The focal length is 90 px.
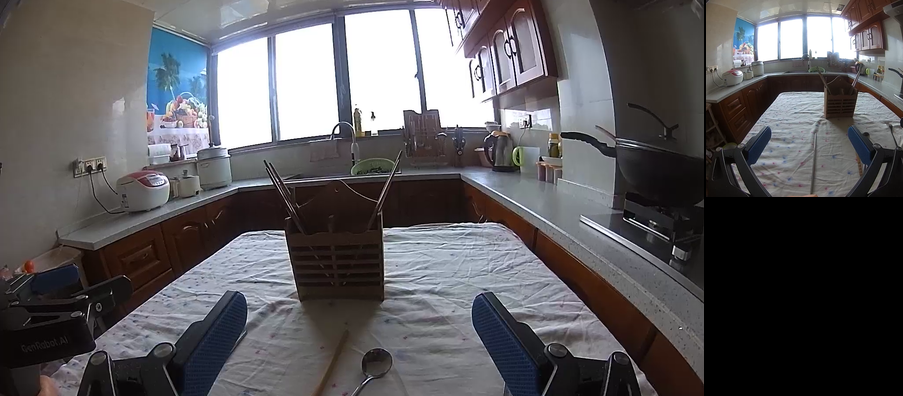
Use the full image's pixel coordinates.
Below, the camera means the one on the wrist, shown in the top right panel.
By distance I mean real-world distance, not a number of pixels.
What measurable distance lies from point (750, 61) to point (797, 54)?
1184 millimetres

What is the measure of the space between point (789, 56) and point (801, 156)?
88.23 inches

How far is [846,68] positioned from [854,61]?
357 millimetres

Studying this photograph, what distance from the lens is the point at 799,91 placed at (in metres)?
1.60

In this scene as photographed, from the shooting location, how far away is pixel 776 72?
1828mm

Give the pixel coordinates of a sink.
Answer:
[804, 71]

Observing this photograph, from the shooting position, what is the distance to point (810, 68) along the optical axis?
174.1 centimetres

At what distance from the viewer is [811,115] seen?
17.29 inches

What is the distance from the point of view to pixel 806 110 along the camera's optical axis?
47.9 cm

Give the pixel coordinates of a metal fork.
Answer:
[892,134]

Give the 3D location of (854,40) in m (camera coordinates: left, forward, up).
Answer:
(-0.982, 1.425, 1.185)

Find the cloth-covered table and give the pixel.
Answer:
[789,115]

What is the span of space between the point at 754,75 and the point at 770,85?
1.288 feet

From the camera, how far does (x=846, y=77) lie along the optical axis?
4.618ft

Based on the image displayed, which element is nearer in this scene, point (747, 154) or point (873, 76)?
point (747, 154)

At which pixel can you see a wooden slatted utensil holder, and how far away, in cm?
(840,104), 37.9 cm

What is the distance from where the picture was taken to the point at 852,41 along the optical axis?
1518 mm

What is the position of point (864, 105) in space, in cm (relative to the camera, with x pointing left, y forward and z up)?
(-36.7, 49.4, -4.4)

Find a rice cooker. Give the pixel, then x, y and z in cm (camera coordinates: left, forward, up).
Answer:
[732, 77], at (92.9, 92.1, 27.1)

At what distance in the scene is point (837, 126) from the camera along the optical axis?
1.136ft

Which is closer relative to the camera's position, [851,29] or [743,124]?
[743,124]

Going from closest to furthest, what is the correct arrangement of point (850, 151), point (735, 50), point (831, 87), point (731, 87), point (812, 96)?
1. point (850, 151)
2. point (831, 87)
3. point (812, 96)
4. point (731, 87)
5. point (735, 50)

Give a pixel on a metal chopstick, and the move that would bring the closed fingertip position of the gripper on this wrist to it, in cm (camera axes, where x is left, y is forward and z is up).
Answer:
[813, 163], offset (-1.7, 7.5, -13.8)
